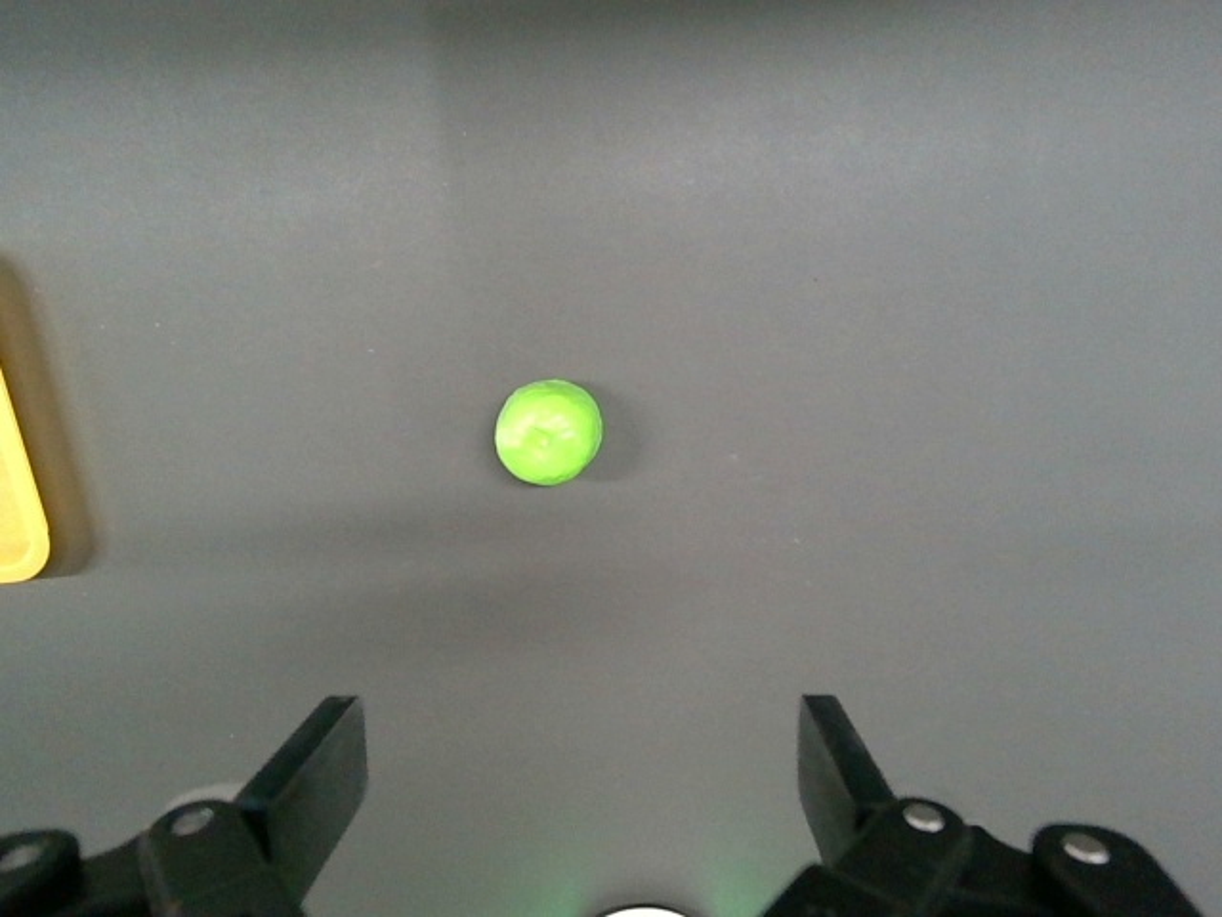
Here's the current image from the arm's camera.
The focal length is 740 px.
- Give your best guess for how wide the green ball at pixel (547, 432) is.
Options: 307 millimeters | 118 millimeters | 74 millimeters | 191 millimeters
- 74 millimeters
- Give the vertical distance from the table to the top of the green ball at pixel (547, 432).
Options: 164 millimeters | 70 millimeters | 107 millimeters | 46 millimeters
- 70 millimeters
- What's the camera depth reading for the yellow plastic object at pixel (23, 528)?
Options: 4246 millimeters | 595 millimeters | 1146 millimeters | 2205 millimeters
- 595 millimeters
